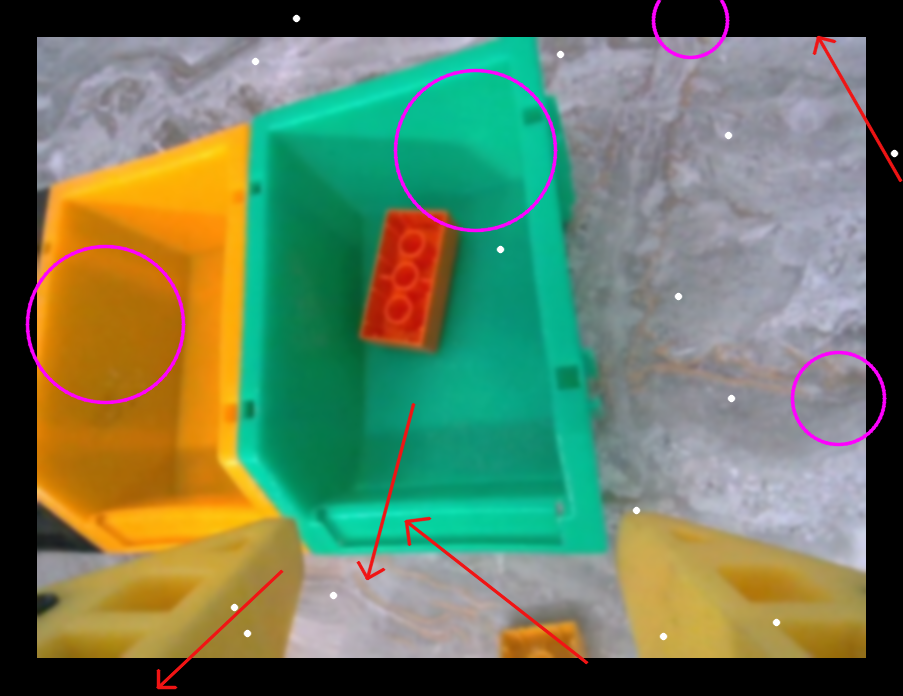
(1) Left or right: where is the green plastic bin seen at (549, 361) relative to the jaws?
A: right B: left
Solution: A
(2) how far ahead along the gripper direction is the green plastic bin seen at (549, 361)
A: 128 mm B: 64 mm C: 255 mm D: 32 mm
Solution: B
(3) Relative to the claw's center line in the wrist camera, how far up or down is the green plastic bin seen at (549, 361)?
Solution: 5 mm up
